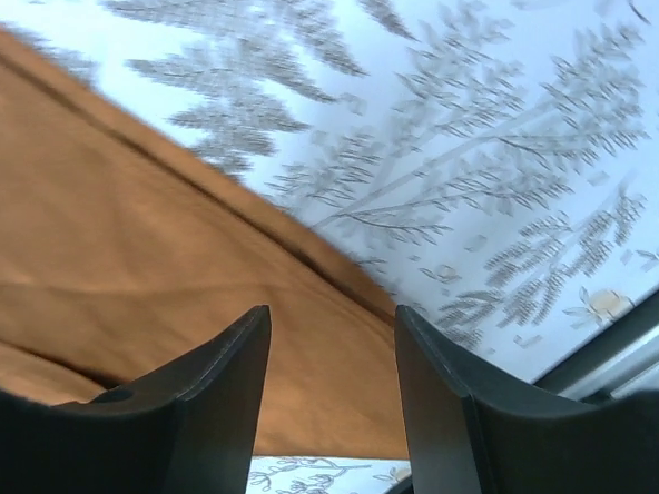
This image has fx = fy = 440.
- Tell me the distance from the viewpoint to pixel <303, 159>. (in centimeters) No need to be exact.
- Its depth is about 16 cm.
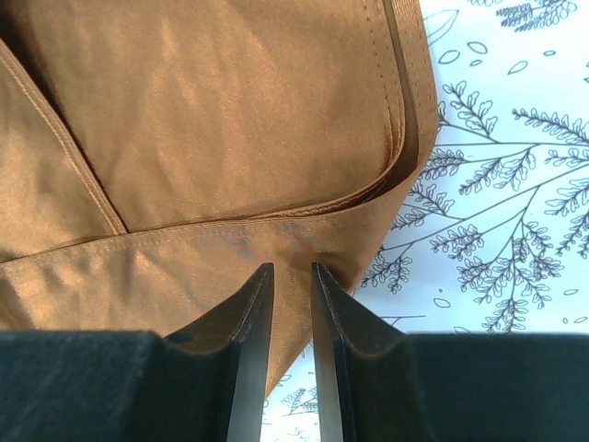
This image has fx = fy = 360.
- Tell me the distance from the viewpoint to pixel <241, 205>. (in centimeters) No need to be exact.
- Its depth is about 16 cm.
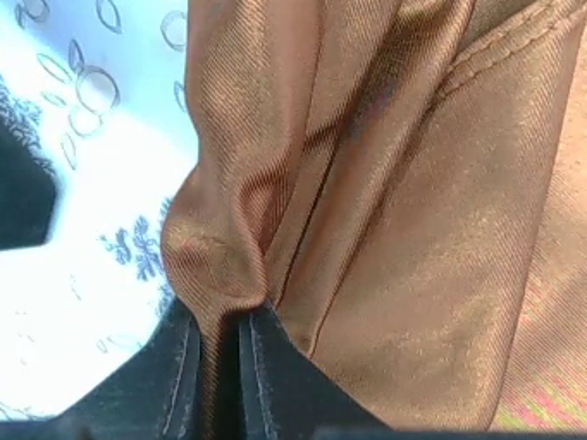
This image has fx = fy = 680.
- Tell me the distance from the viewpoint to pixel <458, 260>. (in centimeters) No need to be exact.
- Its depth is about 14 cm.
